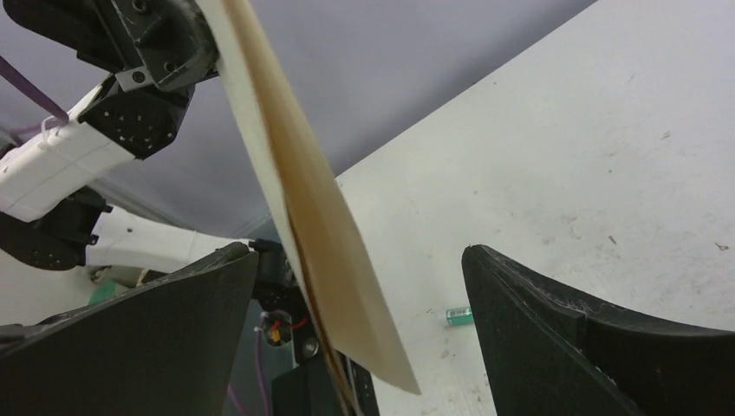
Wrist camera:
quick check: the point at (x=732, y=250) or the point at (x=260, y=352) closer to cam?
point at (x=732, y=250)

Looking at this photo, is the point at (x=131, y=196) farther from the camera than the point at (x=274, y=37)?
yes

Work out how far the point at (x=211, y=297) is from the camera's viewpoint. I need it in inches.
4.2

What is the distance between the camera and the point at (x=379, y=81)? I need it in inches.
27.7

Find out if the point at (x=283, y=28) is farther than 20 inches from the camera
yes

